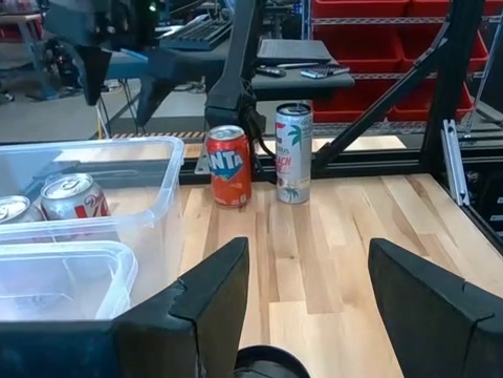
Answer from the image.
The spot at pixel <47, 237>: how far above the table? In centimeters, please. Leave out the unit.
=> 15.7
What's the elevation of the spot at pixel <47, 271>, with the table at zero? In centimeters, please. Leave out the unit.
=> 13.0
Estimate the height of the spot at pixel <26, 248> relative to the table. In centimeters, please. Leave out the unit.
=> 15.5
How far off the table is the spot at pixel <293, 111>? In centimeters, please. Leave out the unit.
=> 15.0
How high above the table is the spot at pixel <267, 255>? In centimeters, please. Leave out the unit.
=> 0.0
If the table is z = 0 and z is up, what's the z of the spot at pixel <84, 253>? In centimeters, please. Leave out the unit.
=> 15.0
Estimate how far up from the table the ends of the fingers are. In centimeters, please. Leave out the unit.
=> 25.1
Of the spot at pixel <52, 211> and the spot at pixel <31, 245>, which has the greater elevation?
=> spot at pixel <31, 245>
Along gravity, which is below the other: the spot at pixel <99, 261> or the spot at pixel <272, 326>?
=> spot at pixel <272, 326>
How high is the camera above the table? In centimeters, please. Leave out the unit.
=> 32.7
